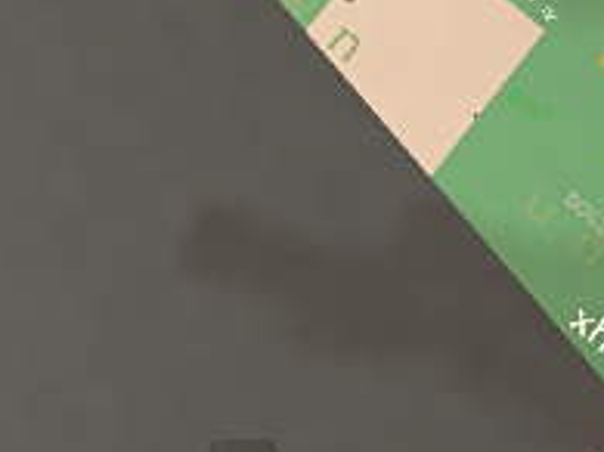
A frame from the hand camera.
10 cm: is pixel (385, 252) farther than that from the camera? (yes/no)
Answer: Yes
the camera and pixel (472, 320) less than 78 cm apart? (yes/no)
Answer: Yes
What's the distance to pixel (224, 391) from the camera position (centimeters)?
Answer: 30.8 cm
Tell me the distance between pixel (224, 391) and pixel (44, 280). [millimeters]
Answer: 71 mm
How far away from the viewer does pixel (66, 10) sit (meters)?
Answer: 0.304 m
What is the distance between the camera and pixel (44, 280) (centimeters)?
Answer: 29.1 cm
